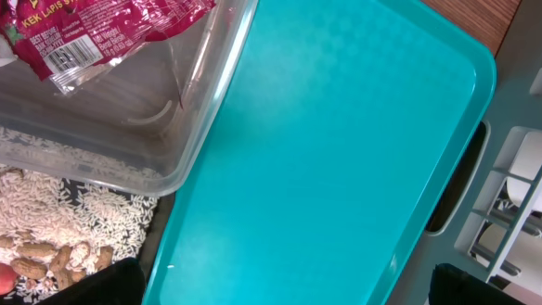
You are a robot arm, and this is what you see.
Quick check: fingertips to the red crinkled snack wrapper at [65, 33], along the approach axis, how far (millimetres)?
144 millimetres
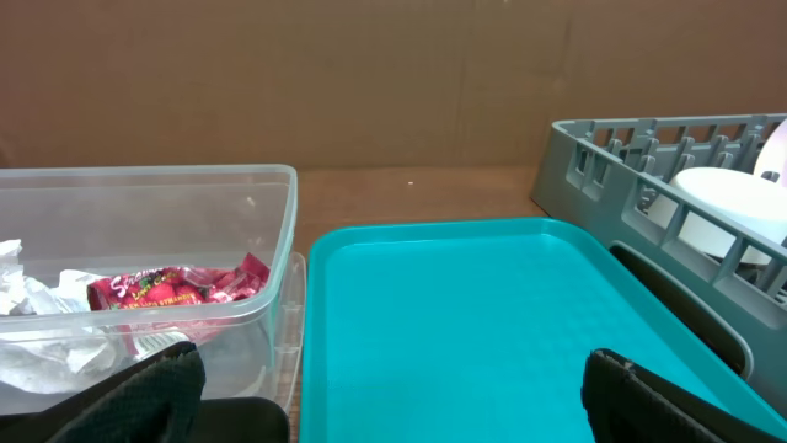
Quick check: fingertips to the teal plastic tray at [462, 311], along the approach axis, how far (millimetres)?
209 millimetres
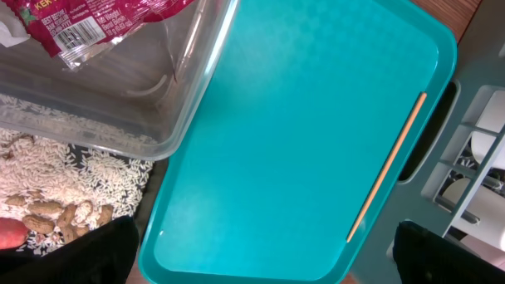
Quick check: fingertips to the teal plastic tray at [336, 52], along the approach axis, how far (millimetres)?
248 millimetres
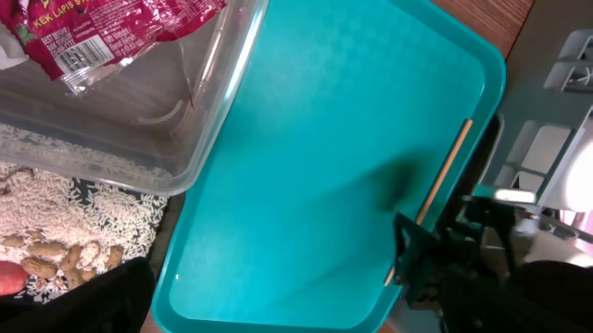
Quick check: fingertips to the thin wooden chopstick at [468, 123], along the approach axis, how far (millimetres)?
279 millimetres
